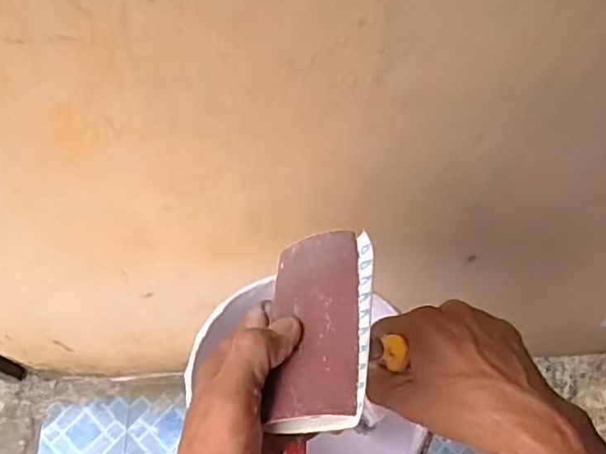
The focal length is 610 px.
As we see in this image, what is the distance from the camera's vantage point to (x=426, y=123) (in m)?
0.550

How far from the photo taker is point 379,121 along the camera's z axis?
54.4 centimetres

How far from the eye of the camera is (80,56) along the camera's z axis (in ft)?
1.497

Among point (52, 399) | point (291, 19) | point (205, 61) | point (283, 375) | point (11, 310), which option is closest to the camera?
point (283, 375)

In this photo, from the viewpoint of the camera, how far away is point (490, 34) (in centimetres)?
45.2

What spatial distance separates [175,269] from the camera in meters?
0.863

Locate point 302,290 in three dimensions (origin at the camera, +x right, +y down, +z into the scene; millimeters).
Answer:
(0, 33, 320)

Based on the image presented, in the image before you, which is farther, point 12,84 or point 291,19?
point 12,84

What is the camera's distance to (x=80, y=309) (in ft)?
3.342

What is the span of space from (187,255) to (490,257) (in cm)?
40.3

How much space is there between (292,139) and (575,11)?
25.4 centimetres

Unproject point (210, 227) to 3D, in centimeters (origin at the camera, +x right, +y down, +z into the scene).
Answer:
(-11.0, 0.1, 73.0)

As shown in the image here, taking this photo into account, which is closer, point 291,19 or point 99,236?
point 291,19

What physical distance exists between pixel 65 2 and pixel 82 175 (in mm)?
233

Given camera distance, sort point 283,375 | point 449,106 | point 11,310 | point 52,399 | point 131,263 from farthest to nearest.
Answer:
point 52,399, point 11,310, point 131,263, point 449,106, point 283,375

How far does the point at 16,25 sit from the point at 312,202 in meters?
0.343

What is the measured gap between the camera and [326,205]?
680mm

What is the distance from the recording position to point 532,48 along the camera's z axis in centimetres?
46.9

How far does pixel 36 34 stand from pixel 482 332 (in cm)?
36.1

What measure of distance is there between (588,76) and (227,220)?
0.400 m

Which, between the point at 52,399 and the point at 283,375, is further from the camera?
the point at 52,399

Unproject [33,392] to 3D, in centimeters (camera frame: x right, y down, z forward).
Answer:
(-62.5, 38.3, 142.8)

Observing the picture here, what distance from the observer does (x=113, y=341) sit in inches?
46.93
